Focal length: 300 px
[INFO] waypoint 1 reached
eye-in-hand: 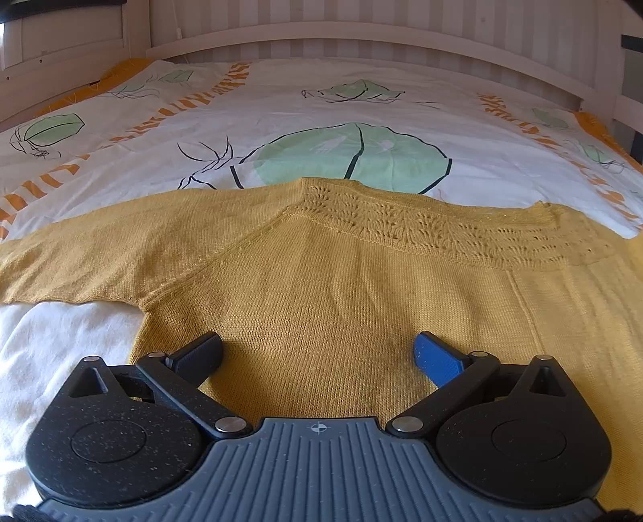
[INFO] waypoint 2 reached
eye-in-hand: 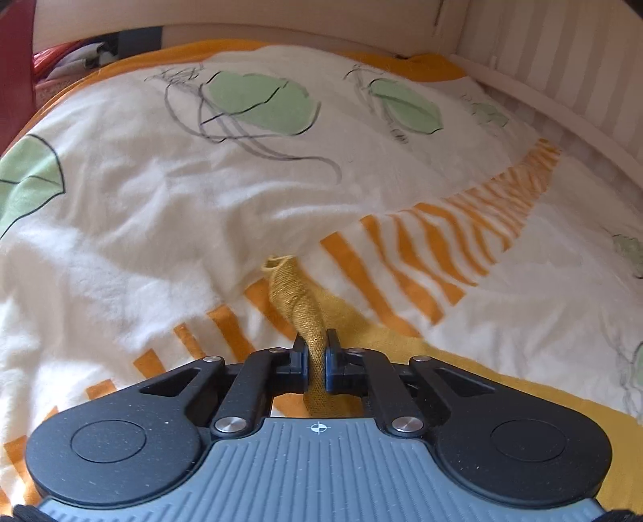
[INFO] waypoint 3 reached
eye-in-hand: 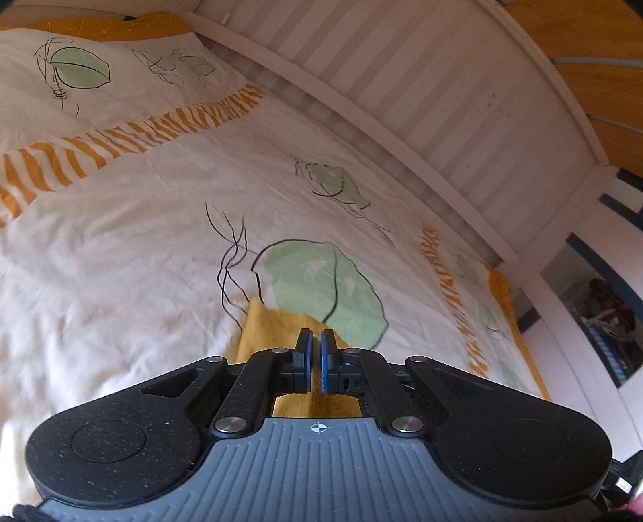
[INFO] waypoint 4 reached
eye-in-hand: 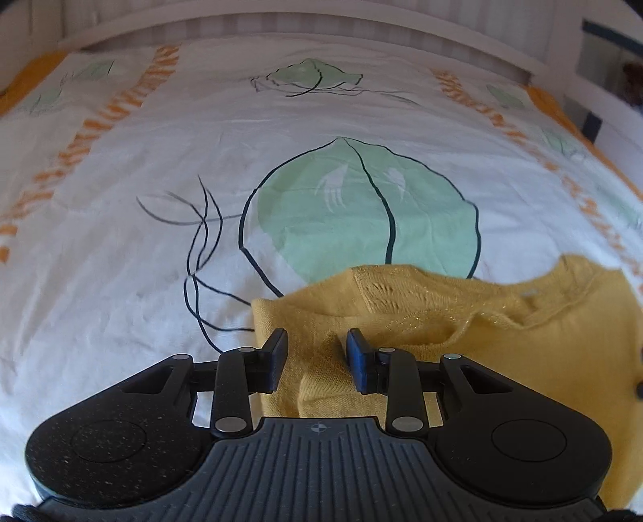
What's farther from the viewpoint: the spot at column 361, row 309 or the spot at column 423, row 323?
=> The spot at column 361, row 309.
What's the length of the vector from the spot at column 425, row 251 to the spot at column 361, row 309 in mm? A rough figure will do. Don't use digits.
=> Eighty-nine millimetres.
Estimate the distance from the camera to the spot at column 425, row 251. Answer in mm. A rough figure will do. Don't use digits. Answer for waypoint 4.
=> Two hundred forty-nine millimetres.
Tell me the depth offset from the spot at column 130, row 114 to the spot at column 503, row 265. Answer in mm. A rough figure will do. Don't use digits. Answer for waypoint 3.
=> Eight hundred twenty-nine millimetres.
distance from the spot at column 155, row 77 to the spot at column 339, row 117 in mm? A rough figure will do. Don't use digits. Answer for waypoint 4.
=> Five hundred fifty-six millimetres.
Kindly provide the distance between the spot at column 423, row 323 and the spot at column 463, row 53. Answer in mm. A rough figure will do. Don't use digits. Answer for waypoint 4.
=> One thousand one hundred fifty millimetres.
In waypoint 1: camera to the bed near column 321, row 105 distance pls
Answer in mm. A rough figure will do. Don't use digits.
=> Five hundred sixty-three millimetres.
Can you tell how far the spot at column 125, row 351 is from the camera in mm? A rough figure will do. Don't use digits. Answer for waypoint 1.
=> One hundred twenty-three millimetres.
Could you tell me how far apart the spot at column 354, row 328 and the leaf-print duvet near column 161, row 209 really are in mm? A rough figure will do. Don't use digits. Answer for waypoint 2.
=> One hundred forty-two millimetres.
